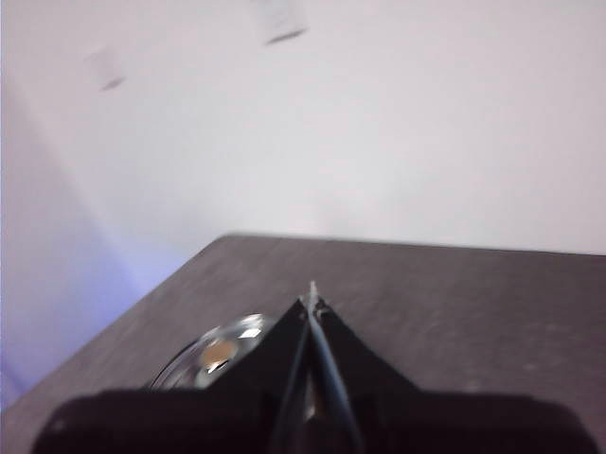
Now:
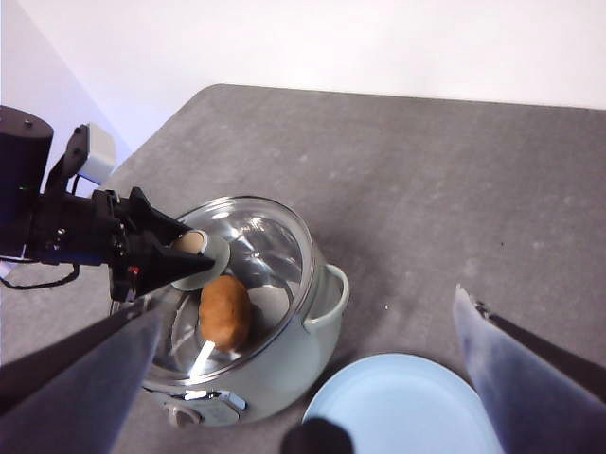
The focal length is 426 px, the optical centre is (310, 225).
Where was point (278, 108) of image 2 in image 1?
[288, 251]
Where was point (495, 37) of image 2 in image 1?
[470, 196]
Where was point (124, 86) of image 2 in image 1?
[147, 235]
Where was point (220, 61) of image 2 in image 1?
[238, 214]
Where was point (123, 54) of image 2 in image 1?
[153, 207]
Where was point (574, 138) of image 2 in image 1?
[547, 276]
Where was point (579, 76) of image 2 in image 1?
[543, 226]
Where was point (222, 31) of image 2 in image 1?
[243, 190]
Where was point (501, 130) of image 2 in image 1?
[484, 270]
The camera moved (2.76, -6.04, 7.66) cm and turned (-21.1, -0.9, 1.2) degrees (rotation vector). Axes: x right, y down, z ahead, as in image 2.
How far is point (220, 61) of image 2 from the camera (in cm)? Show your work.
Match in image 1: (238, 214)
Lens distortion: small
Without the rotation = (238, 214) rotated by (21.1, 0.9, -1.2) degrees = (237, 50)
Disparity in x = 237 − 220 = 17 px
Pixels from centre = 237 − 310 = -73 px
Depth = (focal length × move right − pixels from centre × move ahead) ÷ disparity = (426 × 2.76 − (-73) × 7.66) ÷ 17 = (1175.76 − (-559.18)) ÷ 17 = 1734.94 ÷ 17 = 102.1 cm
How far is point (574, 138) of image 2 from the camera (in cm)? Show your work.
Match in image 1: (547, 276)
Lens distortion: small
Without the rotation = (547, 276) rotated by (21.1, 0.9, -1.2) degrees = (562, 111)
Disparity in y = 111 − 138 = -27 px
Pixels from centre = 111 − 225 = -114 px
Depth = (focal length × move down − pixels from centre × move ahead) ÷ disparity = (426 × (-6.04) − (-114) × 7.66) ÷ (-27) = (-2573.04 − (-873.24)) ÷ (-27) = -1699.8 ÷ (-27) = 63.0 cm
